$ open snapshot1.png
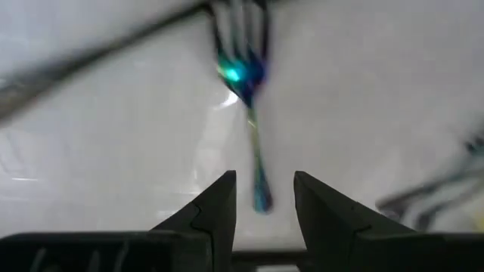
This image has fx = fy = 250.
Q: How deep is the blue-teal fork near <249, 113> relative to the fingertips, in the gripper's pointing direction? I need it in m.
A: Approximately 0.03 meters
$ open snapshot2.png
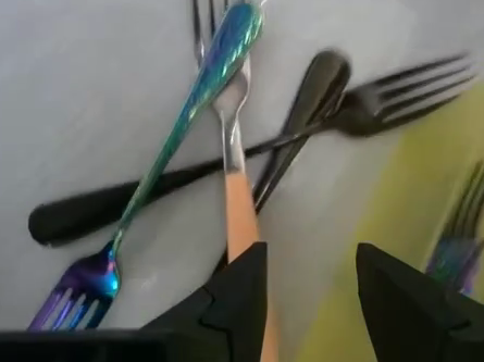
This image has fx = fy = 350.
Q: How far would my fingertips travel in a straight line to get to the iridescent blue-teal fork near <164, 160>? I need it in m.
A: Approximately 0.09 meters
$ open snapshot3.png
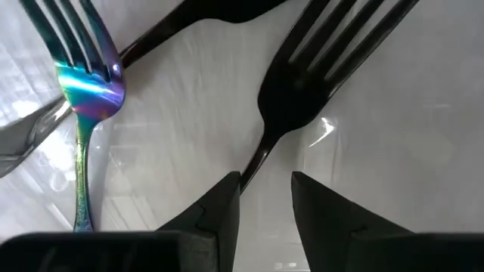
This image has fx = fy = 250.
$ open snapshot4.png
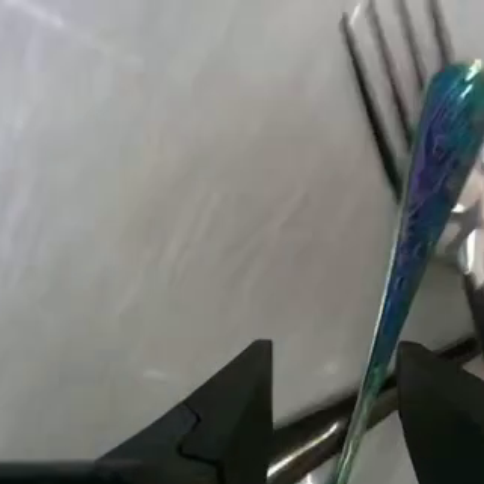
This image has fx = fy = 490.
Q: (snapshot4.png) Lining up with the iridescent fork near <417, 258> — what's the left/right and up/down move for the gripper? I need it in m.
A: Right: 0.02 meters, up: 0.02 meters
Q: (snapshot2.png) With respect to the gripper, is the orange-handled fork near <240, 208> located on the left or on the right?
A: Left
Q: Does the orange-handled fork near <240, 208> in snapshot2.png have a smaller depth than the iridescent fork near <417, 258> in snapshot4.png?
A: No
